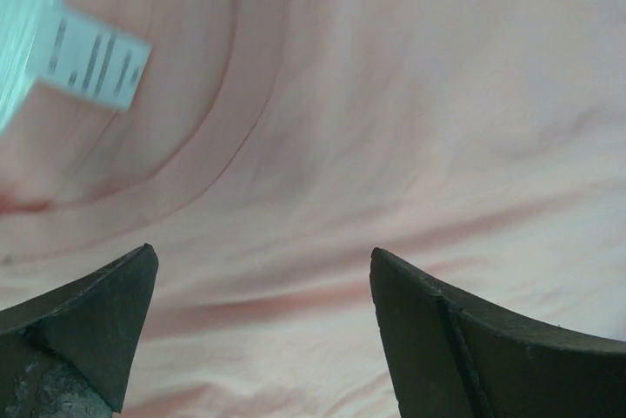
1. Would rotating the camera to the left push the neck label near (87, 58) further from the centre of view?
No
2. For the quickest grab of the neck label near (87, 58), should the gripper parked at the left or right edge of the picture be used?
Left
